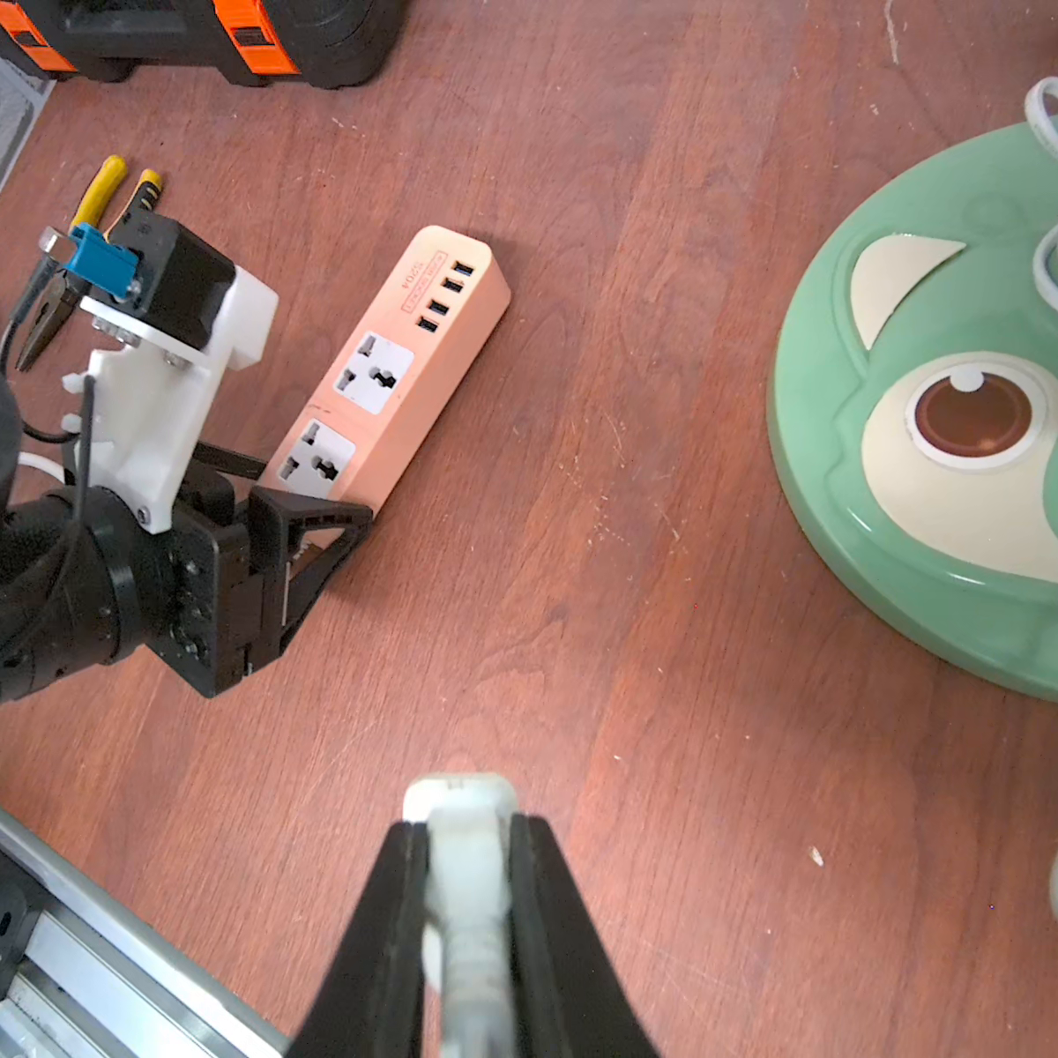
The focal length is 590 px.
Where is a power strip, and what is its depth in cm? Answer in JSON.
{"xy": [427, 324], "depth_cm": 29.5}
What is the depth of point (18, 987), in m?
0.310
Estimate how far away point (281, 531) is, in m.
0.244
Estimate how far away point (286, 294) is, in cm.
37.6
